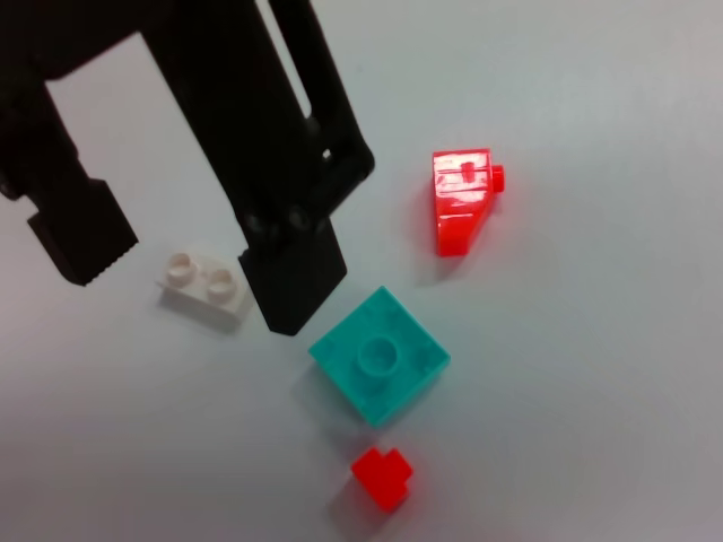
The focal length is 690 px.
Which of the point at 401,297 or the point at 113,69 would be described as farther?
the point at 113,69

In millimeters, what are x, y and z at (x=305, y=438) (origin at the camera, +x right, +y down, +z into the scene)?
(-15, 51, 216)

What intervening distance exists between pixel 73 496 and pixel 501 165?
6.85 inches

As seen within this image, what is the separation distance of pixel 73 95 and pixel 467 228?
0.545 ft

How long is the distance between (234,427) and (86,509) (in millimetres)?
52

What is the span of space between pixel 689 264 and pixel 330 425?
4.90 inches

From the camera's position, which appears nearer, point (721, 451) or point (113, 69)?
point (721, 451)

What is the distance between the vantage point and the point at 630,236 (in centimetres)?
22.6

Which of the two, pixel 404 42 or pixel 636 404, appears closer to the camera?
pixel 636 404

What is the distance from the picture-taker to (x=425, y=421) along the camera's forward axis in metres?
0.213

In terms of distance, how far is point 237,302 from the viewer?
234 millimetres

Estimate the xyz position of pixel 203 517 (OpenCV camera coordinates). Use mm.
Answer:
(-46, 74, 212)

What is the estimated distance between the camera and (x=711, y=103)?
23.9 centimetres

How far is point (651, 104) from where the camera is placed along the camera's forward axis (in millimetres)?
242

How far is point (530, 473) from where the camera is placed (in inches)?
8.03

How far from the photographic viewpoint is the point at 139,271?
0.800 ft

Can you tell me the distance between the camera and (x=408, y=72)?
25.9 centimetres
